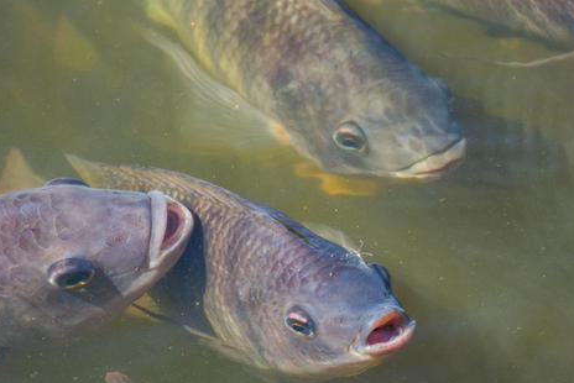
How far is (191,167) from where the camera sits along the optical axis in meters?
4.92

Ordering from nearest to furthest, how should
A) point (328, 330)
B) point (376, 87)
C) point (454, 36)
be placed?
1. point (328, 330)
2. point (376, 87)
3. point (454, 36)

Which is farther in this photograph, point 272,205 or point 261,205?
point 272,205

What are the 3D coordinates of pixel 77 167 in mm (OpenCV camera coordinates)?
(-1163, -134, 4335)

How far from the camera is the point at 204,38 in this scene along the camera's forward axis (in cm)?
482

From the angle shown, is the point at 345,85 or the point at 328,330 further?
the point at 345,85

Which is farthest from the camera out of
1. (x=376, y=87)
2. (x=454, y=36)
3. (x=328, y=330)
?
(x=454, y=36)

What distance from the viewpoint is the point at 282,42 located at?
14.7 ft

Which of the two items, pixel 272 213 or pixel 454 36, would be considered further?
pixel 454 36

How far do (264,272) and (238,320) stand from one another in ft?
1.04

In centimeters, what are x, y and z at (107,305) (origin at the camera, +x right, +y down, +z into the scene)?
(-85, 54, 368)

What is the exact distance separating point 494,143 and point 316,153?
1.15 metres

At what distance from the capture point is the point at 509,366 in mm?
4304

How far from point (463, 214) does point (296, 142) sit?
1096mm

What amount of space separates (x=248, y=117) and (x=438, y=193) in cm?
125

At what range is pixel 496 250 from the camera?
467 cm

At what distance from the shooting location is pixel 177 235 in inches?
141

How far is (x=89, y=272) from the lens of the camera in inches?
137

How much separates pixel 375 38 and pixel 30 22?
8.16 feet

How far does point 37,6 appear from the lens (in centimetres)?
546

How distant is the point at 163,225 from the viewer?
351cm

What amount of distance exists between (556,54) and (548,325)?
1920 mm

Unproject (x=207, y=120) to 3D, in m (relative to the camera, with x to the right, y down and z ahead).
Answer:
(-0.50, -0.44, 4.91)
